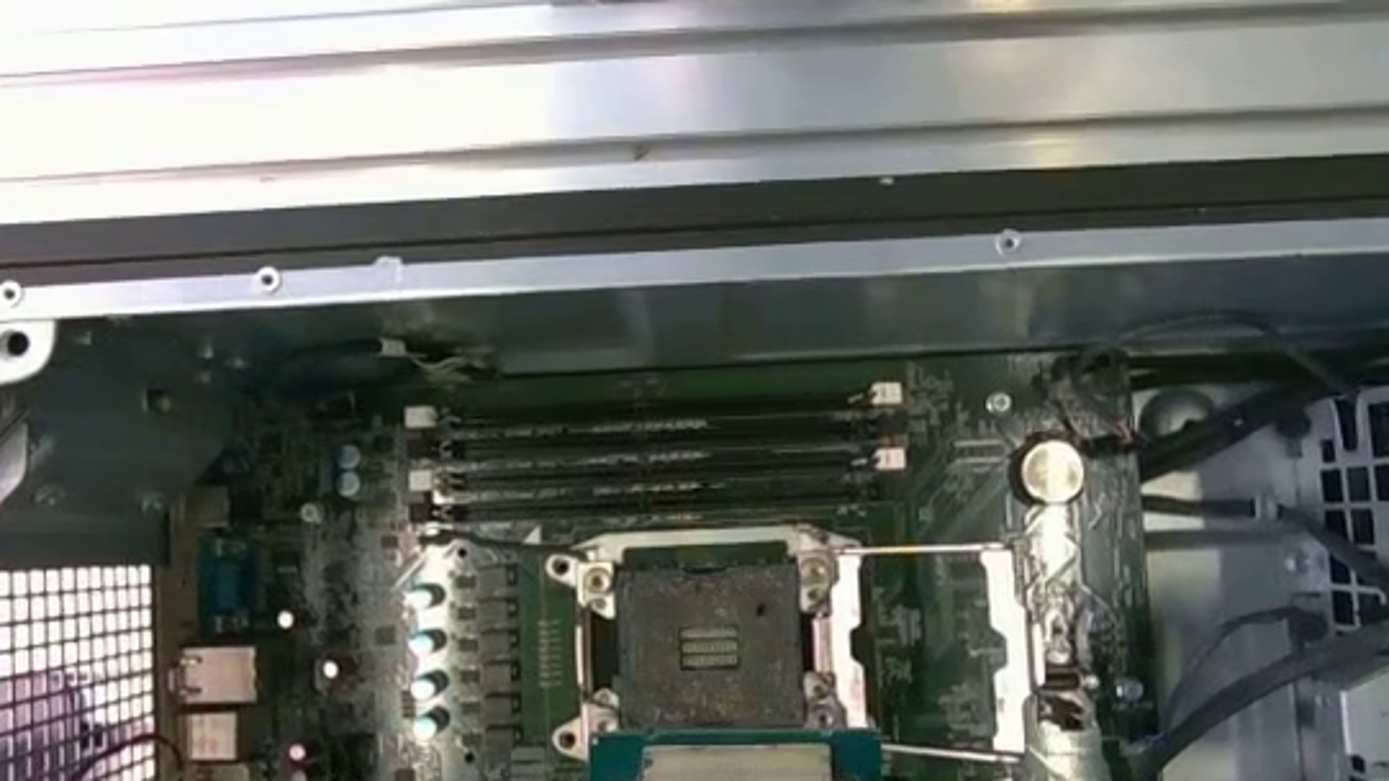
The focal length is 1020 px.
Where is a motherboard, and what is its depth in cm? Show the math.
Pixel: (465, 576)
Edge pixels: (183, 651), (1148, 651)
Size in pixels = 1148 - 183 = 965 px
True size ≈ 29.9 cm
Distance = focal length · true size / size in pixels = 1020 · 29.9 / 965 = 31.6 cm
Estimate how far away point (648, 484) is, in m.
0.333
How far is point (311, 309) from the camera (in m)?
0.196
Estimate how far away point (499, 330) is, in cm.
28.7
